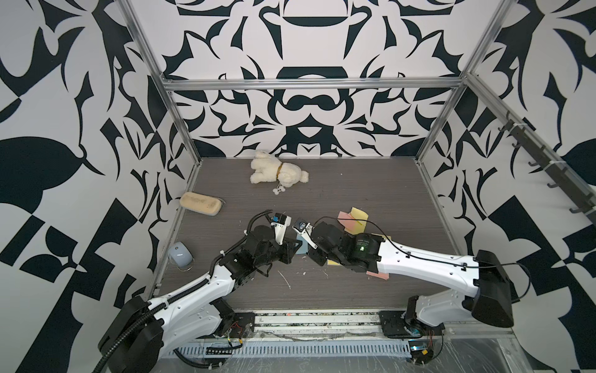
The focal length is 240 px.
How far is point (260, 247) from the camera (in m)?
0.624
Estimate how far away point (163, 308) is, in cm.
44.3
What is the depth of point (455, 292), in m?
0.455
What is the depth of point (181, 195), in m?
1.020
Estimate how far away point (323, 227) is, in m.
0.569
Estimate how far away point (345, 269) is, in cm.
86.7
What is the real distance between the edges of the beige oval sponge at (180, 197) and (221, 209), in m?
0.190
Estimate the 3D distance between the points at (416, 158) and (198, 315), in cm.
119.7
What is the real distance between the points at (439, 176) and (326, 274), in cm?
72.8
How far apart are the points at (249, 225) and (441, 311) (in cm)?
50.4
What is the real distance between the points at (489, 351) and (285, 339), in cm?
61.7
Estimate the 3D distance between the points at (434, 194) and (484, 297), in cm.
77.6
